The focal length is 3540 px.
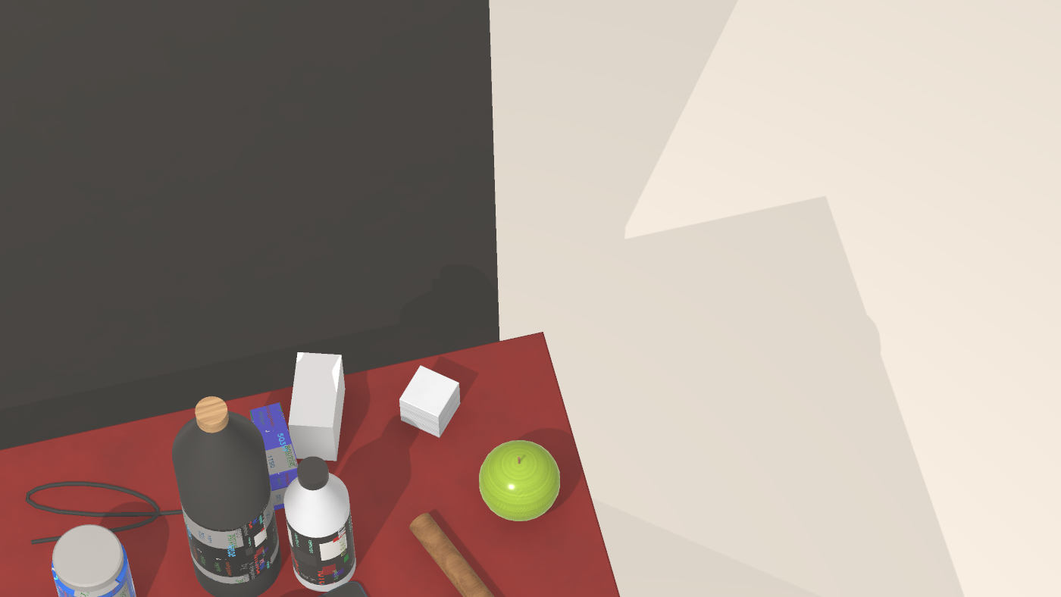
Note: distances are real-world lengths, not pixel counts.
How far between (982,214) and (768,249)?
0.951 feet

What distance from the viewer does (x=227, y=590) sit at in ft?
11.511

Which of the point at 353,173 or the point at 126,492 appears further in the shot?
the point at 353,173

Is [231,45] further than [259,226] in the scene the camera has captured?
No

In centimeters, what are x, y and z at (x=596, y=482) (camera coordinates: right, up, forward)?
(8.3, -23.4, 448.9)

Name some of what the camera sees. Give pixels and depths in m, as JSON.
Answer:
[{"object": "bottle", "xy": [320, 526], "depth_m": 3.415}]

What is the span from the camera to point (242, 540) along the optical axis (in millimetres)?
3421

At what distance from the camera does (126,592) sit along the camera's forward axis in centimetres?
345.4

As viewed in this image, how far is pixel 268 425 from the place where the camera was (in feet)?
11.635

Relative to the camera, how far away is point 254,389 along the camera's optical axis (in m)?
4.172

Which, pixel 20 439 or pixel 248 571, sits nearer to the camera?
pixel 248 571

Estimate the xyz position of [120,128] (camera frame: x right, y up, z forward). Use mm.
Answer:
(-423, 176, 3657)

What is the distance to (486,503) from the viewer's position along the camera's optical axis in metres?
3.551

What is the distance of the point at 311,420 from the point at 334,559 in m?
0.156

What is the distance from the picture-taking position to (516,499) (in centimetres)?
351.6

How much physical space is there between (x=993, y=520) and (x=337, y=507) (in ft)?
4.256

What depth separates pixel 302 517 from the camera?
134.31 inches

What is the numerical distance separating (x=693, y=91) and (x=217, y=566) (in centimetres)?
153.1
